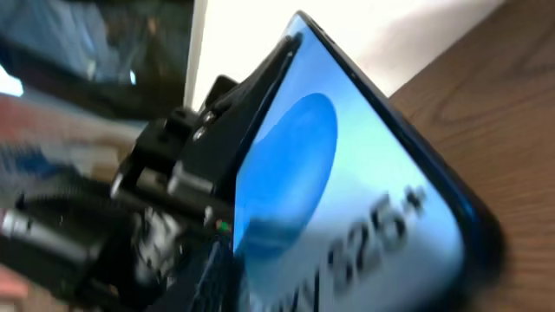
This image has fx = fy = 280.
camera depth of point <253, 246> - 8.9 cm
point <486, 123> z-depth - 32.8 cm
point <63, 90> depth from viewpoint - 73.5 cm
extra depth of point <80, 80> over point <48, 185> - 51.7 cm
